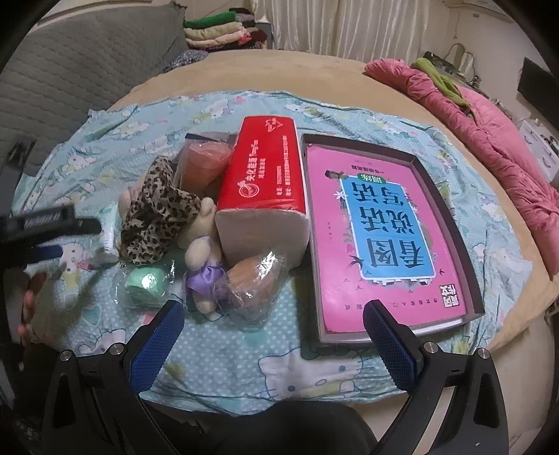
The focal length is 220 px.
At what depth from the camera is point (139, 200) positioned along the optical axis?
17.1 centimetres

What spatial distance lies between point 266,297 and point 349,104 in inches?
23.67

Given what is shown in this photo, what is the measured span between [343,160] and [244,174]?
215 millimetres

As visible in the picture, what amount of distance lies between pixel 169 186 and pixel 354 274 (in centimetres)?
19.8

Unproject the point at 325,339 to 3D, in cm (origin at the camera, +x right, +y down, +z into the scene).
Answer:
(4.0, 8.0, 15.7)

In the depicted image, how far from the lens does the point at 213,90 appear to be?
0.535m

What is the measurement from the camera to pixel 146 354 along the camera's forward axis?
6.9 cm

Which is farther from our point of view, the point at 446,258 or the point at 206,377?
the point at 446,258

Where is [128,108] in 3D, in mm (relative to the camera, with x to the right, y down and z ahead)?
(-457, -407, 462)

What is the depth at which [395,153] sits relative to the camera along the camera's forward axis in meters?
0.331

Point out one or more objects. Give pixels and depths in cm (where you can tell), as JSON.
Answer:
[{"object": "leopard cloth", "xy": [157, 213], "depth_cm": 16.5}, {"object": "small purple-dressed doll", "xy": [204, 269], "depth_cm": 17.0}, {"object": "pink quilt", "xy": [489, 122]}, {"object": "red tissue box", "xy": [264, 172], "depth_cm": 18.3}, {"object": "green wrapped ball", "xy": [145, 284], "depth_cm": 16.5}]

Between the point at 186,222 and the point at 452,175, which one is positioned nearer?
the point at 186,222

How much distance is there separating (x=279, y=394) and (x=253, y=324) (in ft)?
0.233

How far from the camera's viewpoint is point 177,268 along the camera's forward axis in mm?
194

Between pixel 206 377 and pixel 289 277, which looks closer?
pixel 206 377

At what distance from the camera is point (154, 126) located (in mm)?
418

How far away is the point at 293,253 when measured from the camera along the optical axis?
0.668ft

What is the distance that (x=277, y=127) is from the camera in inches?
9.30
